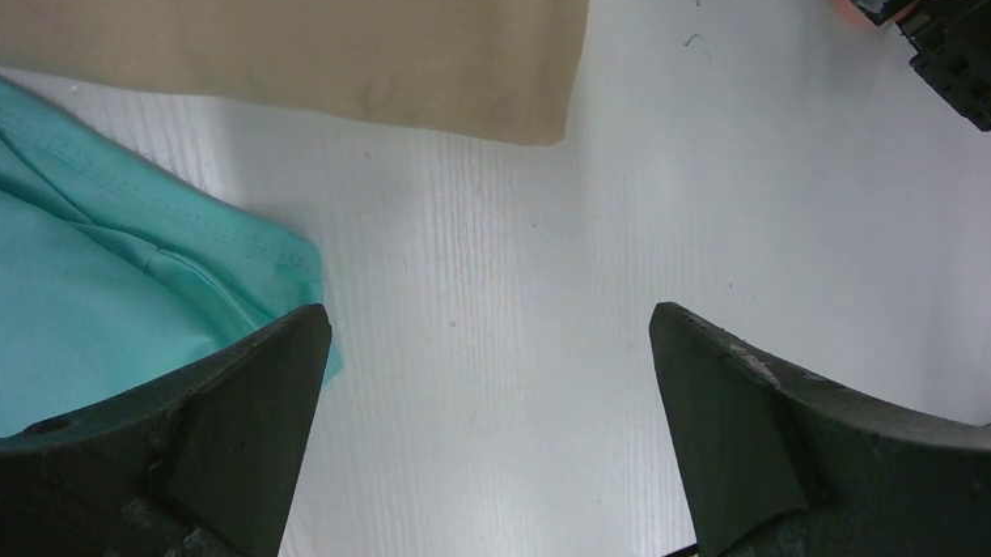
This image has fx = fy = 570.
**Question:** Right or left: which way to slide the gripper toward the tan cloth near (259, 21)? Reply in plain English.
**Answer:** Left!

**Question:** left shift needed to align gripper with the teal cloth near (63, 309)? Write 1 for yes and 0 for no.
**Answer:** 1

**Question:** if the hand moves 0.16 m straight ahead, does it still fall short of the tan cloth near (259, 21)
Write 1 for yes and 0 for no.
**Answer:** 0

